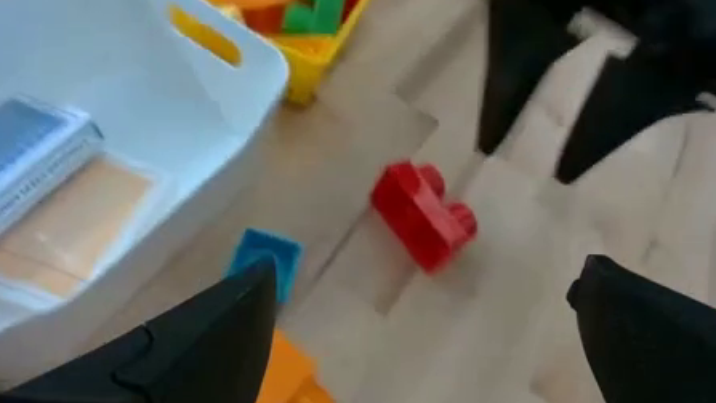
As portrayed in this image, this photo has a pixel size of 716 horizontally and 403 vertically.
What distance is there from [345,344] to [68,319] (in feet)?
0.432

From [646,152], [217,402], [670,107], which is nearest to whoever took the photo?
[217,402]

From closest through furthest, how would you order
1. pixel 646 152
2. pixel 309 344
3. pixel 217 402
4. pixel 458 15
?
1. pixel 217 402
2. pixel 309 344
3. pixel 646 152
4. pixel 458 15

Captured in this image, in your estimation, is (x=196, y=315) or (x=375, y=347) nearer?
(x=196, y=315)

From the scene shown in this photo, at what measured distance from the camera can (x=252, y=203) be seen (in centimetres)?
31.3

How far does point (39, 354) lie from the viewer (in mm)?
220

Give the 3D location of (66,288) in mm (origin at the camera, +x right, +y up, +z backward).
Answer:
(-133, -40, -242)

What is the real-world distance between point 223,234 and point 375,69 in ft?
0.594

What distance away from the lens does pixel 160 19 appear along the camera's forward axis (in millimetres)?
306

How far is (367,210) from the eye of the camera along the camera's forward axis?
329 millimetres

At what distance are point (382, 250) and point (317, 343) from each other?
69mm

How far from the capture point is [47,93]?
1.008ft

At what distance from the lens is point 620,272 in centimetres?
9.3

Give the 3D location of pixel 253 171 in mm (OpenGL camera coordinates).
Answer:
(-61, 18, -309)

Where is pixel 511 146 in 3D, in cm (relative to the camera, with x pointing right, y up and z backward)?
(11.7, 4.2, -38.8)

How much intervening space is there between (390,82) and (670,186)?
24.0cm

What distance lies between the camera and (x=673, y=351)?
0.072 m

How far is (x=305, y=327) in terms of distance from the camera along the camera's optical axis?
281 mm

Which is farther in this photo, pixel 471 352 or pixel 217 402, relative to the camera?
pixel 471 352

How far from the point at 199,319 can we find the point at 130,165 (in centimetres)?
23.0

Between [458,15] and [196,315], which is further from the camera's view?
[458,15]

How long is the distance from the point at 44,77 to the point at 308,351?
0.217 m

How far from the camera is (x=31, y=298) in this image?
0.238 meters
